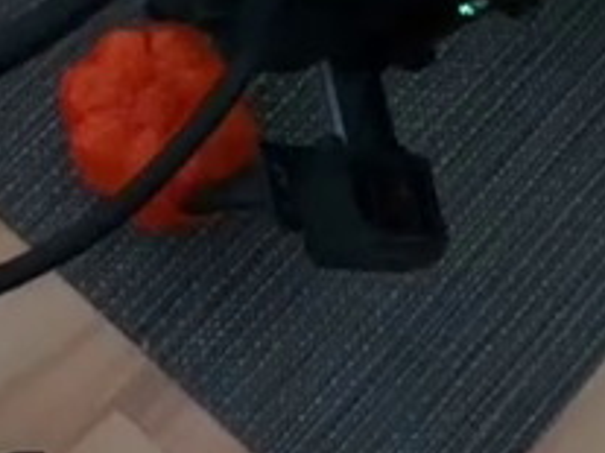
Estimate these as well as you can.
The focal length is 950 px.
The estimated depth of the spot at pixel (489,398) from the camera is 42.0 centimetres.
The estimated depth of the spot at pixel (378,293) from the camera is 42.2 centimetres.
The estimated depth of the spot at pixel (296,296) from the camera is 41.6 centimetres.
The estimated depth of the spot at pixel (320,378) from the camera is 40.9 centimetres.
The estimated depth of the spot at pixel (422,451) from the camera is 40.9 centimetres.
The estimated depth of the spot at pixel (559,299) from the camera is 43.6 centimetres.
